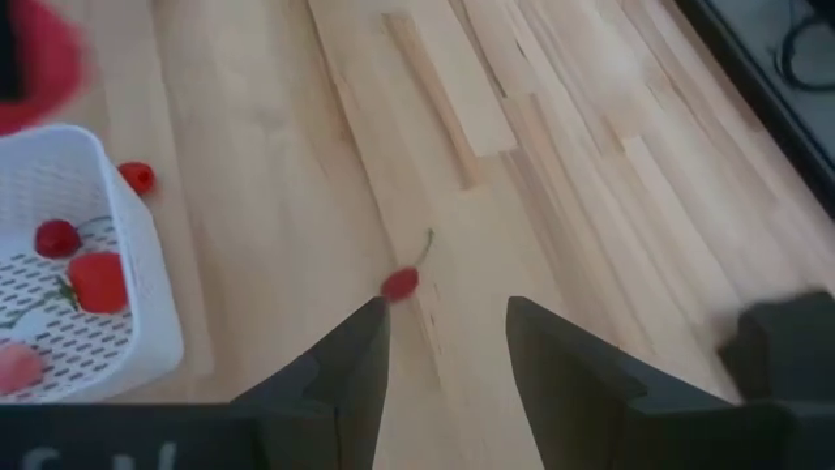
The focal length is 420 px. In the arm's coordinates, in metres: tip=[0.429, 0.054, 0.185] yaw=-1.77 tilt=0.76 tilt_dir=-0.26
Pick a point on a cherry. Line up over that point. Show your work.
Cherry: at (402, 280)
Where the gripper would land: (413, 375)
Error right in the picture ≈ -0.008 m
Error up in the picture ≈ 0.066 m
Picture right, in the arm's axes = (cos(yaw), sin(yaw)) = (cos(-1.77), sin(-1.77)) = (-0.198, -0.980)
Picture up, in the arm's axes = (-sin(yaw), cos(yaw)) = (0.980, -0.198)
Move = error right × picture right + error up × picture up = -0.008 × (-0.198, -0.980) + 0.066 × (0.980, -0.198) = (0.066, -0.005) m
Target = tip + move = (0.429, 0.054) + (0.066, -0.005) = (0.495, 0.049) m
Distance to move = √(0.066² + (-0.005)²) = 0.066 m
Already lined up (within 0.02 m)? 0.066 ≥ 0.02, so no
